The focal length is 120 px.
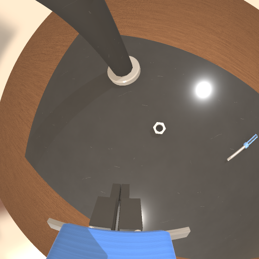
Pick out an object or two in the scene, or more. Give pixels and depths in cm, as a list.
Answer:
- screwdriver [244,145]: 21.7 cm
- nut [162,125]: 27.1 cm

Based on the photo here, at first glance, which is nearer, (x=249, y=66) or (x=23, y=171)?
(x=249, y=66)

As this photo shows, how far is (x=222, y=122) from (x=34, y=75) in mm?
2778

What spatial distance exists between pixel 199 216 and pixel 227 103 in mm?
316

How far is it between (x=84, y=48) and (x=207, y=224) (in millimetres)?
703

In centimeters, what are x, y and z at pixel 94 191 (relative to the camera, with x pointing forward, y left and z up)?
(31.1, 10.2, -17.7)

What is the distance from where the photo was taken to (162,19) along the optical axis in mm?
1240

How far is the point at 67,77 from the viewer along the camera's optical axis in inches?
14.38

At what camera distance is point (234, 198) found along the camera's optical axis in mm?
218

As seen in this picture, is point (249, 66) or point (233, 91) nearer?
point (233, 91)

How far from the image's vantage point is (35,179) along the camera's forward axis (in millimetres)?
1539

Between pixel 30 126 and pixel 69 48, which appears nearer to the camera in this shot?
pixel 69 48

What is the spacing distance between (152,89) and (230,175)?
12.33 inches

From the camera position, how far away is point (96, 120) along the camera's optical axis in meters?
0.323

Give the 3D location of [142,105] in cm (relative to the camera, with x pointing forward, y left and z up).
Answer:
(29.8, -3.2, 6.0)

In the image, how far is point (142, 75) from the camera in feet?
0.996

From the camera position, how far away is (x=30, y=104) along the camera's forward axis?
1.680 metres

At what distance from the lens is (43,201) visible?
147.8 centimetres
